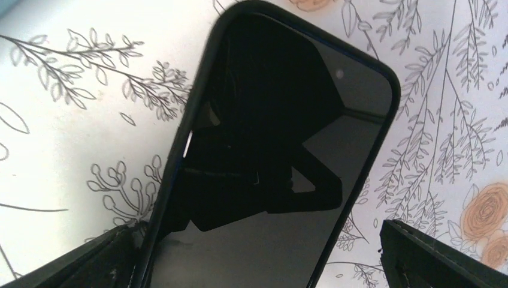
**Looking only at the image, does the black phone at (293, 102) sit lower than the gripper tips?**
No.

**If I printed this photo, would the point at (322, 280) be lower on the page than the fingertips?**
Yes.

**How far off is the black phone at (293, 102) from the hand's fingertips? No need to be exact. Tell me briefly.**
5 centimetres in a straight line.

